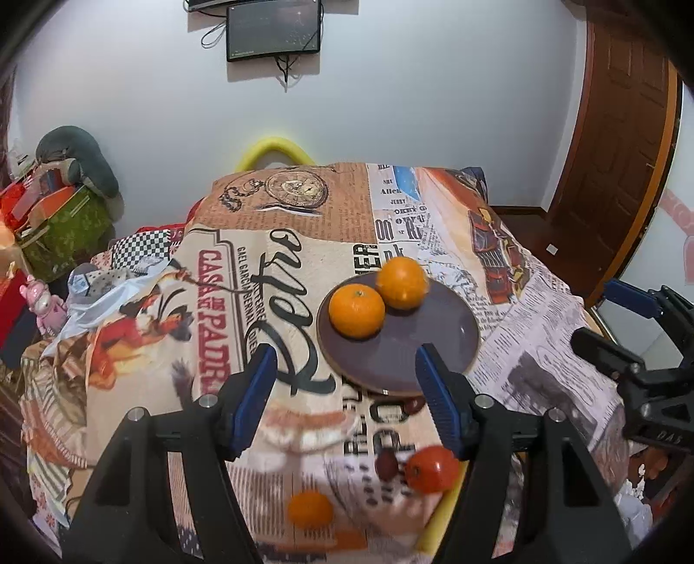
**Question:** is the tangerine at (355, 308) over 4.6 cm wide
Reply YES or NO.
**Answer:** YES

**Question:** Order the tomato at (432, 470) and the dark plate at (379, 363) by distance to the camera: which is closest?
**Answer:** The tomato is nearer.

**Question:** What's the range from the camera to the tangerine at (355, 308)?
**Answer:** Depth: 28.2 cm.

